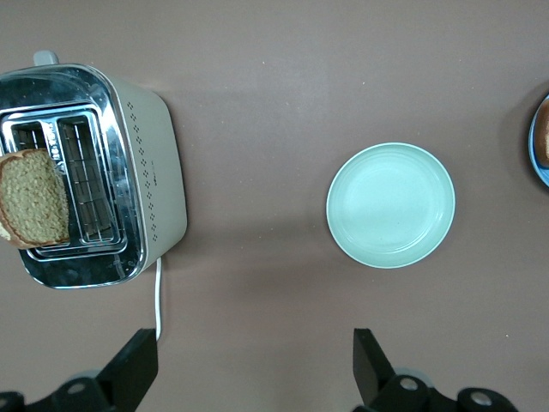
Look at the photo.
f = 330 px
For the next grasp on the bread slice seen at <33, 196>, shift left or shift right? left
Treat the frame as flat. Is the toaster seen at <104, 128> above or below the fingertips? above
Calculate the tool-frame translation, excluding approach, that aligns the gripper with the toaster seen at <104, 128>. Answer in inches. left 6.9, up 5.2
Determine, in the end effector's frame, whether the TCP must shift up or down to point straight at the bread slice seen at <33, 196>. up
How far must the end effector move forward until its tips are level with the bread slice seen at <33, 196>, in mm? 198
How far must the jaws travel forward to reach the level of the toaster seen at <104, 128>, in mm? 200
